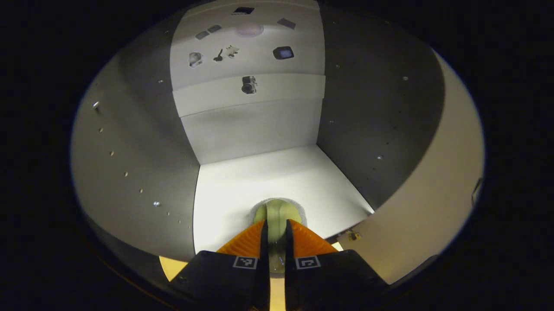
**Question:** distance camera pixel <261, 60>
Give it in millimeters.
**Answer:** 227

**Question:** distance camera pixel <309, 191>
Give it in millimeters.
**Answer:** 280

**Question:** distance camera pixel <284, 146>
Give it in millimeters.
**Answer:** 395

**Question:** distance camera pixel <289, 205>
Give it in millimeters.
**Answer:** 161

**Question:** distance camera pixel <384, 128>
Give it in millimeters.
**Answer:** 171

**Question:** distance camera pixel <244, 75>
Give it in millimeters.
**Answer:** 243

